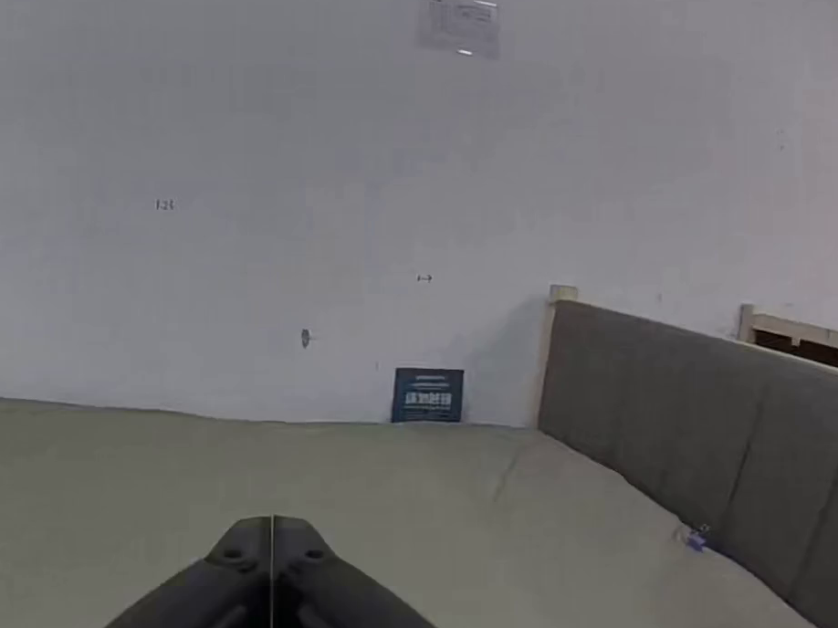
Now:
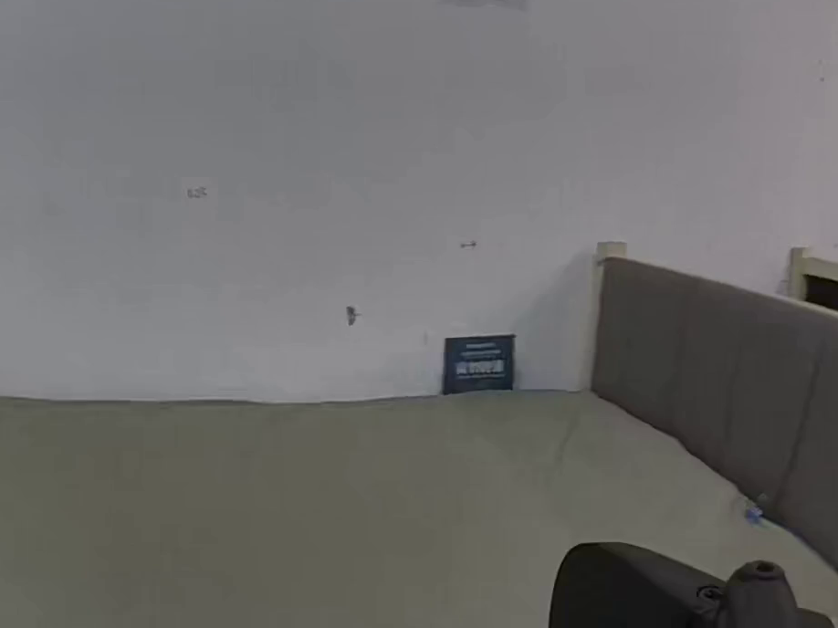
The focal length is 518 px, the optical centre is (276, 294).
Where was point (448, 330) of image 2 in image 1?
[399, 361]
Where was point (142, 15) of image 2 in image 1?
[132, 26]
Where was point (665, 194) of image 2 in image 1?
[620, 245]
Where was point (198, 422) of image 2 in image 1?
[146, 429]
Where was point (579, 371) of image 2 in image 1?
[525, 408]
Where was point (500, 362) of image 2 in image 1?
[449, 395]
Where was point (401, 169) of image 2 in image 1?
[365, 200]
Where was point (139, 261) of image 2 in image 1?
[101, 266]
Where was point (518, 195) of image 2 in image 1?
[477, 235]
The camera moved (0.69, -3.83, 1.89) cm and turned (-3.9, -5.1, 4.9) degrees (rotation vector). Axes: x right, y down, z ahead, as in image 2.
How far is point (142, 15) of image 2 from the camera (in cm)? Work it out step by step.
Match in image 1: (132, 26)
Lens distortion: too large to triangulate
Depth ≈ 107.8 cm
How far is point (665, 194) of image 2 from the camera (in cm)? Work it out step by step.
Match in image 1: (620, 245)
Lens distortion: too large to triangulate
Depth ≈ 109.1 cm
